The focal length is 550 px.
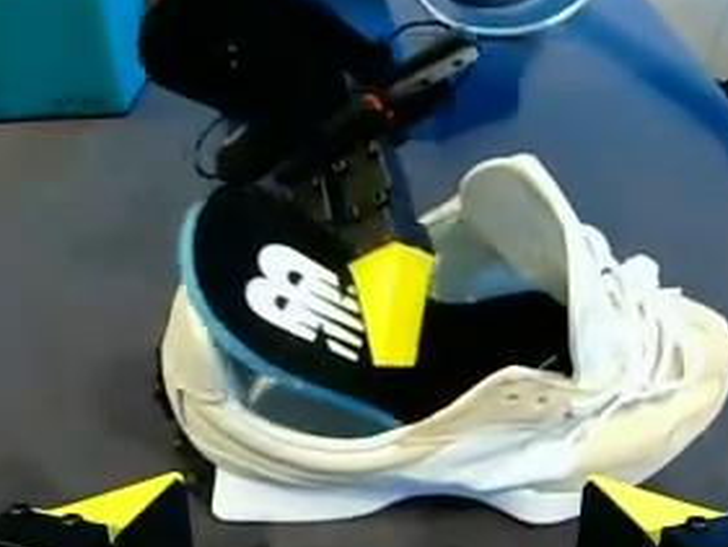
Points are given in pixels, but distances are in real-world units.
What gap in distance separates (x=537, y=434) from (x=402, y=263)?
8.3 centimetres

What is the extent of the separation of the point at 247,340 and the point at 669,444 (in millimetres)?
206

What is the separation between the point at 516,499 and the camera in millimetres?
230

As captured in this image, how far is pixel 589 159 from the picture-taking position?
1.399 feet

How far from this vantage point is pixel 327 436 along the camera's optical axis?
0.190 metres

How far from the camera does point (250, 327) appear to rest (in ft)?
0.461

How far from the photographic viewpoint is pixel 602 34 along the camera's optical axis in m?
0.600

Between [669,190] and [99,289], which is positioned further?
[669,190]

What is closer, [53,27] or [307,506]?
[307,506]

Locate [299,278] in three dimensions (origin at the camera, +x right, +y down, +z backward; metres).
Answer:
(-0.020, 0.002, -0.165)

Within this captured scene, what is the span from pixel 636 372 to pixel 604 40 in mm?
542

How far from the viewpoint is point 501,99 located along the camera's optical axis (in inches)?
18.54

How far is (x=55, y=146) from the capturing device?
0.399 metres

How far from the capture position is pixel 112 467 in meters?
0.246

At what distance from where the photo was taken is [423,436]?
0.177m

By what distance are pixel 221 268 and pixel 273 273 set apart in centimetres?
1.8

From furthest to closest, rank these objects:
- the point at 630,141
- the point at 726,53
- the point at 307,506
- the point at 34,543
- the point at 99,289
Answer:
the point at 726,53 → the point at 630,141 → the point at 99,289 → the point at 307,506 → the point at 34,543

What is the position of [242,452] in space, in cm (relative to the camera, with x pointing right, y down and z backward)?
(-4.4, 6.5, -18.8)

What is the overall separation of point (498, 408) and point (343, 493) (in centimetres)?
8.9

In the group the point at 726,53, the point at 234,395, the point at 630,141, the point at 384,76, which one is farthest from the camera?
the point at 726,53

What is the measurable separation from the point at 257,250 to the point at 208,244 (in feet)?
0.059

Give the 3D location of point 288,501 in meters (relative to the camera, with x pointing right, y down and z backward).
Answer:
(-0.034, 0.102, -0.229)

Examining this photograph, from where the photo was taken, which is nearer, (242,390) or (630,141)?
(242,390)
